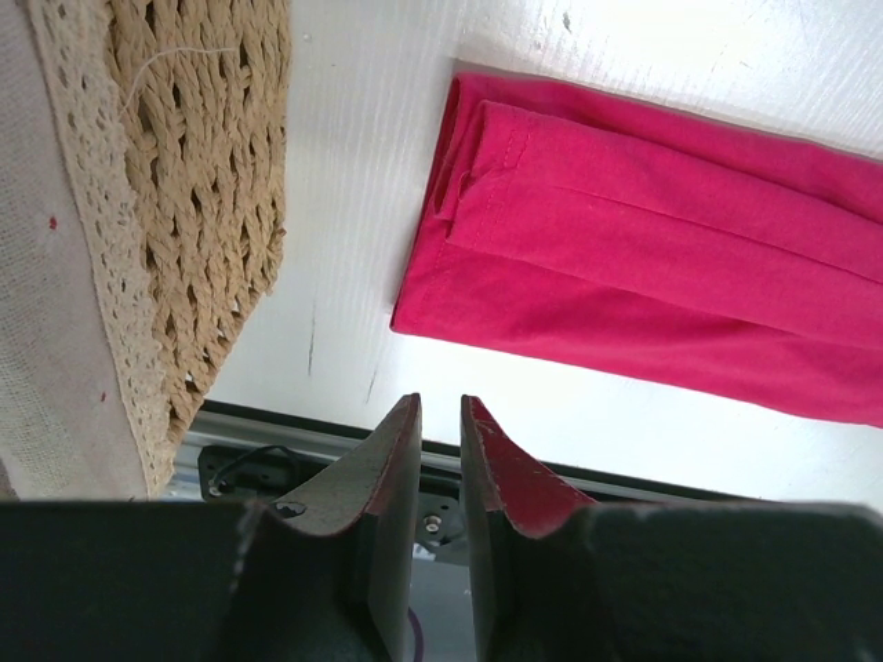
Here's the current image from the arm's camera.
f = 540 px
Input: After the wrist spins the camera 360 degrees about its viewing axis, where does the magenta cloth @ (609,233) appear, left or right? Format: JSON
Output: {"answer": "right"}
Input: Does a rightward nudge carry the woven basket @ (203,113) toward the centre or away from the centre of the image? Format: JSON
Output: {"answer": "toward the centre"}
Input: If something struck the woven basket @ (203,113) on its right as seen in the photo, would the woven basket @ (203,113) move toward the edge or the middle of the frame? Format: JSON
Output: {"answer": "the edge"}
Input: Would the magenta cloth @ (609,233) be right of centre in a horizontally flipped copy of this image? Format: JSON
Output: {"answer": "no"}
